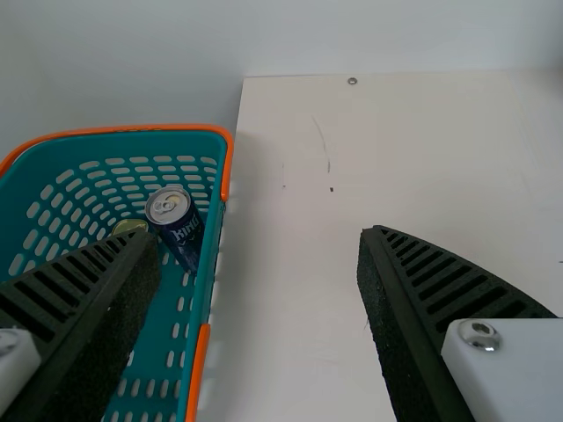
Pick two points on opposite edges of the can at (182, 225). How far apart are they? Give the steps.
Real span ≈ 5.2 cm
Endpoints: (163, 240), (199, 214)
Apparent span = √((199 − 163)² + (240 − 214)²) = 44 px
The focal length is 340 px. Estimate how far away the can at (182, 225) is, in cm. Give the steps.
Distance from the camera = focal length × real span / apparent span = 340 × 5.2 / 44 = 40.2 cm
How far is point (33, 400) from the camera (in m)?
0.061
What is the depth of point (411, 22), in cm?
46.7
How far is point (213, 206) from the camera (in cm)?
33.8
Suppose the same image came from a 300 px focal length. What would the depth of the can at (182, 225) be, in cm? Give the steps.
Distance from the camera = focal length × real span / apparent span = 300 × 5.2 / 44 = 35.5 cm
